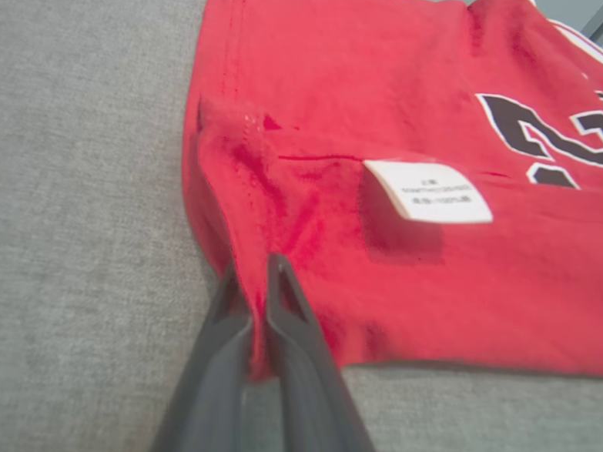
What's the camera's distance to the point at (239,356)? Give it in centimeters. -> 7.1
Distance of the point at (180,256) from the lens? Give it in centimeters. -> 10.1
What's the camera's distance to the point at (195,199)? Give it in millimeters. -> 111
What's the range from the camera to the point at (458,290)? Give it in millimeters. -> 124
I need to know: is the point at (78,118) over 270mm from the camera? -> Nope
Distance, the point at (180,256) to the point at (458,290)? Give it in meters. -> 0.087
